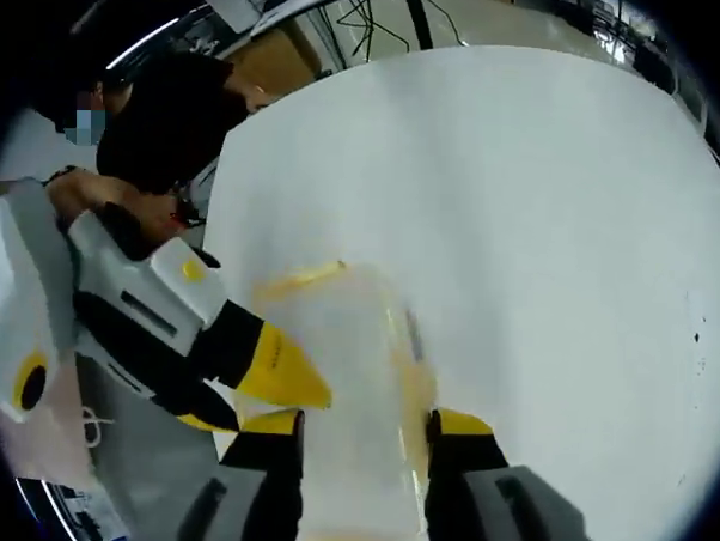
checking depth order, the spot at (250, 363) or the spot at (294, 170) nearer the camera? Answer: The spot at (250, 363), it seems.
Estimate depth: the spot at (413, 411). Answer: About 16.4 centimetres.
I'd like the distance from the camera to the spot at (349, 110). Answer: Approximately 27.6 centimetres.
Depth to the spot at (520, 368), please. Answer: Roughly 14.6 centimetres.
